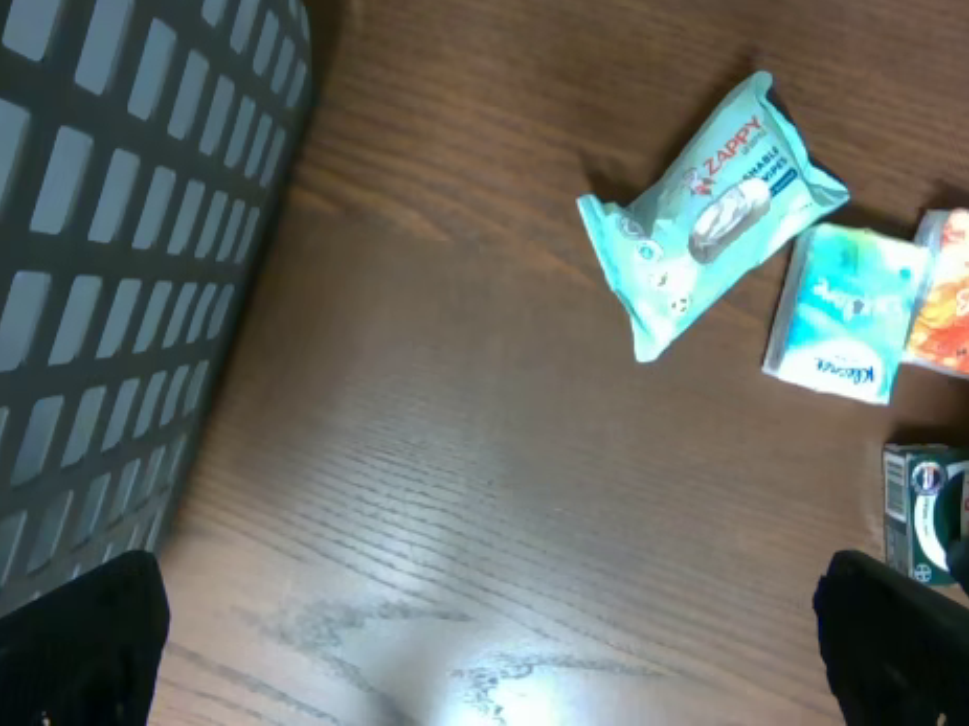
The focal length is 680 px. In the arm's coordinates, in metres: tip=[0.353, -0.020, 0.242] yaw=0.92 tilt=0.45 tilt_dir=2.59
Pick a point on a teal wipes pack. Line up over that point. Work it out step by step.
Teal wipes pack: pixel (741, 193)
Going straight down, the gripper lands at: (506, 412)
Gap right in the image ≈ 0.102 m
Gap up in the image ≈ 0.102 m
Image right, in the arm's axes = (cos(yaw), sin(yaw)) = (cos(0.92), sin(0.92)) = (0.606, 0.796)
Image up, in the arm's axes = (-sin(yaw), cos(yaw)) = (-0.796, 0.606)
Move = gap right × image right + gap up × image up = 0.102 × (0.606, 0.796) + 0.102 × (-0.796, 0.606) = (-0.019, 0.143) m
Target = tip + move = (0.353, -0.020) + (-0.019, 0.143) = (0.334, 0.123) m
Distance to move = √((-0.019)² + 0.143²) = 0.144 m
Lined up to begin with (within 0.02 m)? 0.144 ≥ 0.02, so no
